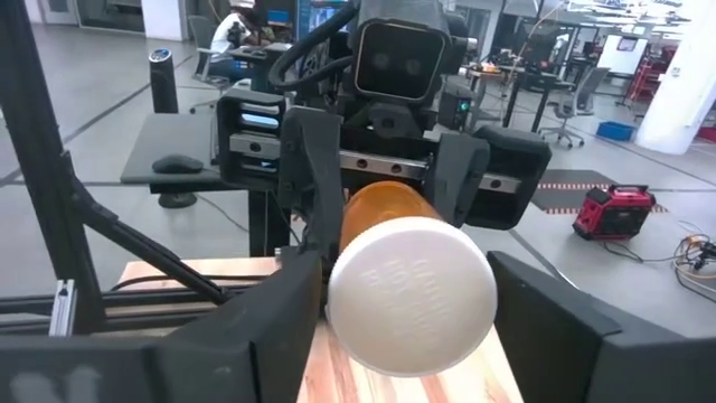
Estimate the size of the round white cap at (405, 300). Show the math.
Real span ~ 4.4 cm
Edge pixels: (341, 344), (480, 251)
Span in pixels = sqrt((480 - 341)**2 + (344 - 251)**2) = 167 px
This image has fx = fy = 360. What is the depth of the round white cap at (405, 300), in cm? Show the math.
Depth = focal length * real span / span in pixels = 360 * 4.4 / 167 = 9.5 cm
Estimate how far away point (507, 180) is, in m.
0.228
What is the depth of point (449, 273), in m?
0.093
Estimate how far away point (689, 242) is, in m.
2.706
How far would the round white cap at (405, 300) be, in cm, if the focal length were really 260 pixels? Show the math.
Depth = focal length * real span / span in pixels = 260 * 4.4 / 167 = 6.9 cm
